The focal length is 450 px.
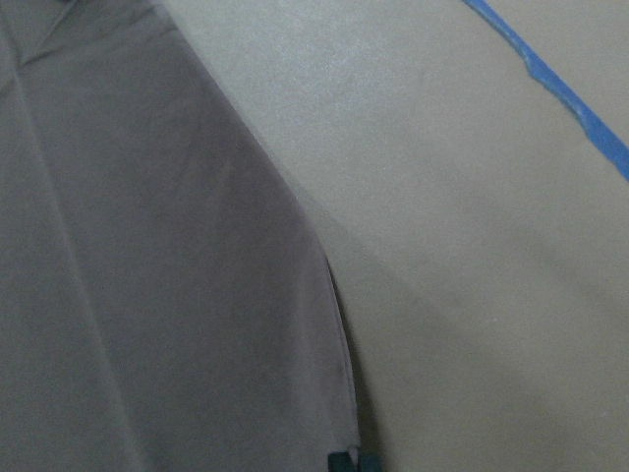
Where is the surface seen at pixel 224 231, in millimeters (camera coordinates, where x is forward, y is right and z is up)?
(240, -48, 2)

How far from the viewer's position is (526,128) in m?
0.218

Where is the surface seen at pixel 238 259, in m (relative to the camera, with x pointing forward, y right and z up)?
(0.235, -0.040, -0.013)

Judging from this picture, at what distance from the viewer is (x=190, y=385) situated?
0.224m

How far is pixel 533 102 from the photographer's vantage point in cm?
22.0

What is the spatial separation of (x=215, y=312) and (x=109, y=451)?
86 mm

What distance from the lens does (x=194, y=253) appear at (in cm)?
24.1

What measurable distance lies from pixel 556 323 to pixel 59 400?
0.811 ft

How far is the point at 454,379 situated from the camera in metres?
0.198

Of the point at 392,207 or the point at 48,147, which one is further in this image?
the point at 48,147

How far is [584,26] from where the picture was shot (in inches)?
8.80

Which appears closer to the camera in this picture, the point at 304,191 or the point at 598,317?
the point at 598,317

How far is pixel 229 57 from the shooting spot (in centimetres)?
26.8

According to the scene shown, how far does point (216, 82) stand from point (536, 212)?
0.187m

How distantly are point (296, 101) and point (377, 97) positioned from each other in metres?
0.045

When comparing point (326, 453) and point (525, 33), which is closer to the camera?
point (326, 453)

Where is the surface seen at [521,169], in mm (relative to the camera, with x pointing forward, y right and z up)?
(213, 97, 30)

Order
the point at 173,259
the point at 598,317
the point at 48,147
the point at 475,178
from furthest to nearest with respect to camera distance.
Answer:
the point at 48,147
the point at 173,259
the point at 475,178
the point at 598,317

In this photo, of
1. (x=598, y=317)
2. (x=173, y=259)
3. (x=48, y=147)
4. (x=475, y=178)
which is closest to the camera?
(x=598, y=317)

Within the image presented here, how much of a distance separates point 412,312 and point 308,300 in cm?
5.0

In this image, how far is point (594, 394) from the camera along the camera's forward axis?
185mm

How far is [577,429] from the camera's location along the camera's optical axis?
0.600 ft

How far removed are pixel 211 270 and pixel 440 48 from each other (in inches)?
6.57
